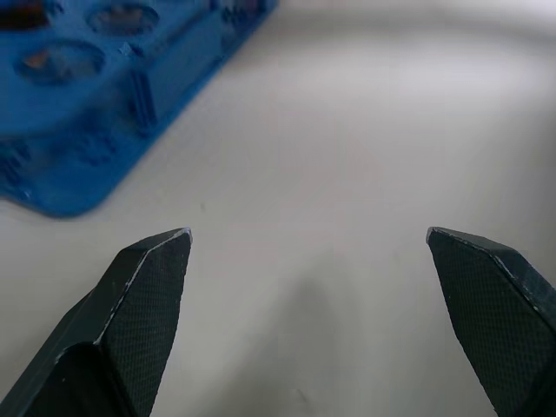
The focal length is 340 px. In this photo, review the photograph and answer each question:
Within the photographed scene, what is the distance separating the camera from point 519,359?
2.47 inches

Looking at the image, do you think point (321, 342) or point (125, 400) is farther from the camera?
point (321, 342)

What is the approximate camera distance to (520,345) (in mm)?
62

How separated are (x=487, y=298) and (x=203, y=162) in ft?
0.403

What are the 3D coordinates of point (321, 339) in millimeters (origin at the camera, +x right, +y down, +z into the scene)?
(15, 44, 116)

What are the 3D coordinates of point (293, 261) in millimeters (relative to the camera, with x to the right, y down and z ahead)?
(6, 20, 131)

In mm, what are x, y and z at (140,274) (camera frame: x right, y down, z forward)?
(-27, 13, 68)

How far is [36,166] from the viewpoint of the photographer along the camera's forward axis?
133mm

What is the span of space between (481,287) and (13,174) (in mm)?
160

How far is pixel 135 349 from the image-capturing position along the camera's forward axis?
0.064 m

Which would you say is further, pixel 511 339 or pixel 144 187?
pixel 144 187

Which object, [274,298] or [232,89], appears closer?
[274,298]

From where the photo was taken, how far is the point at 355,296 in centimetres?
12.5

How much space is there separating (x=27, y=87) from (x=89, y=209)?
48 mm

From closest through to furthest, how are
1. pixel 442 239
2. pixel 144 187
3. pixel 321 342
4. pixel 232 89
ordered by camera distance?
pixel 442 239
pixel 321 342
pixel 144 187
pixel 232 89

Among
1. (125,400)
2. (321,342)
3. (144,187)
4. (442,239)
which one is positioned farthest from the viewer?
(144,187)

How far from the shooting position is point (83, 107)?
12.2 centimetres

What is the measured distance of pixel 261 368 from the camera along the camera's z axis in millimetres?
108

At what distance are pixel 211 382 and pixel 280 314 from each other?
3.1cm

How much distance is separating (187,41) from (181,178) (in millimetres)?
70

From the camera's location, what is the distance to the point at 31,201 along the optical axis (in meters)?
0.132

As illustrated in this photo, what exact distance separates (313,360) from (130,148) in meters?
0.117

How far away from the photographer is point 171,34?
15.2 centimetres
